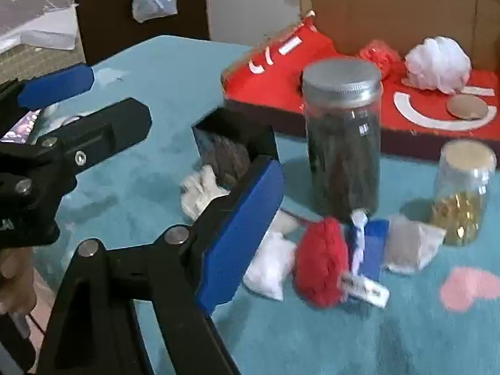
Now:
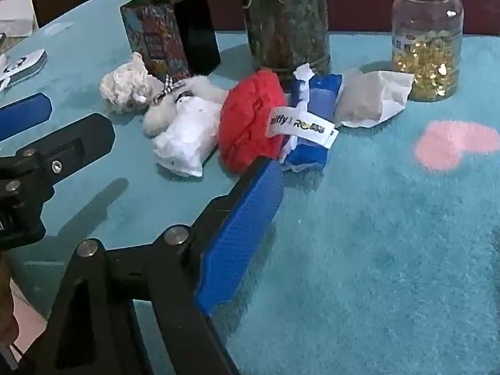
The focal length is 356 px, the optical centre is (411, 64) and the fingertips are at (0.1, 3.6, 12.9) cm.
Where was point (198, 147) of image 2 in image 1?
[279, 280]
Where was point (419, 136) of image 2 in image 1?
[444, 279]
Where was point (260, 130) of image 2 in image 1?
[332, 283]
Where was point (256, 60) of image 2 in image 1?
[316, 180]
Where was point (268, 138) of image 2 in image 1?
[338, 289]
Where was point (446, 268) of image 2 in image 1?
out of view
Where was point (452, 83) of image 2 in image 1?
[476, 232]
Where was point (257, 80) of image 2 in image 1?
[326, 235]
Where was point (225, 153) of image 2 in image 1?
[302, 288]
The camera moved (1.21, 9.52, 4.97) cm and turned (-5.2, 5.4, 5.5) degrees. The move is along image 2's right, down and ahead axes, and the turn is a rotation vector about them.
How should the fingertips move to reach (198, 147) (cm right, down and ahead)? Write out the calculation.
In image 1: (279, 280)
Lens distortion: too large to triangulate
Estimated depth ≈ 15.0 cm
Right of the camera ≈ -10.6 cm
Down from the camera ≈ 4.1 cm
From the fingertips = (right, down, depth) − fingertips = (-10.6, 4.1, 15.0) − (0.1, 3.6, 12.9) = (-10.7, 0.5, 2.1) cm
Between the fingers? no
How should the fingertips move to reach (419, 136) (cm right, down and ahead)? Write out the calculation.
In image 1: (444, 279)
Lens distortion: too large to triangulate
Estimated depth ≈ 18.6 cm
Right of the camera = (x − centre x) × depth / focal length = (419 − 411) × 18.6 / 356 = 0.4 cm
Down from the camera = (y − centre y) × depth / focal length = (136 − 64) × 18.6 / 356 = 3.8 cm
From the fingertips = (right, down, depth) − fingertips = (0.4, 3.8, 18.6) − (0.1, 3.6, 12.9) = (0.3, 0.2, 5.7) cm
Between the fingers? no
